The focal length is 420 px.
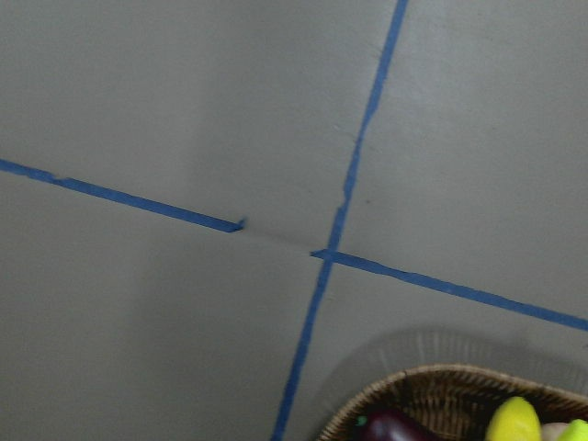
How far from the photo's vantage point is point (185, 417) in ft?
1.217

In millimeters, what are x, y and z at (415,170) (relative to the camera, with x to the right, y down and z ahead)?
(112, -45, 394)

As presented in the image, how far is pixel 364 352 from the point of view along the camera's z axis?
375mm

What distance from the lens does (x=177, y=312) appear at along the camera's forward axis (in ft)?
1.252

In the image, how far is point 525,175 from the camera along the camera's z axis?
0.393 m

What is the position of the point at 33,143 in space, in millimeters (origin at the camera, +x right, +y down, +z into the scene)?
(-247, -71, 401)

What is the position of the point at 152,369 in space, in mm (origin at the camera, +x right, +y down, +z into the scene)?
(-126, 133, 376)

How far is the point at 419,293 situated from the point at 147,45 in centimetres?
34.8

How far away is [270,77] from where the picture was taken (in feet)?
1.333

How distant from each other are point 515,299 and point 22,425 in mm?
451

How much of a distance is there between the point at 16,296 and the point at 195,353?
0.171 meters

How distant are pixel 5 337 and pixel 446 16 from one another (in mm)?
509

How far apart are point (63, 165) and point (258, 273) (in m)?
0.209

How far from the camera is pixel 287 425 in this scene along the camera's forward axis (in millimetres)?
369

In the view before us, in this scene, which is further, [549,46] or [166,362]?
[549,46]

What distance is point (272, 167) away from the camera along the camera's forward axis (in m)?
0.396

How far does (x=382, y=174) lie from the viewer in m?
0.394

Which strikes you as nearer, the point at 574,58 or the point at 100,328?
the point at 100,328

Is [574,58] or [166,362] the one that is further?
[574,58]

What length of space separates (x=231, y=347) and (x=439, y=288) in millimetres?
194

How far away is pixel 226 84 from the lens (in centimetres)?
40.6
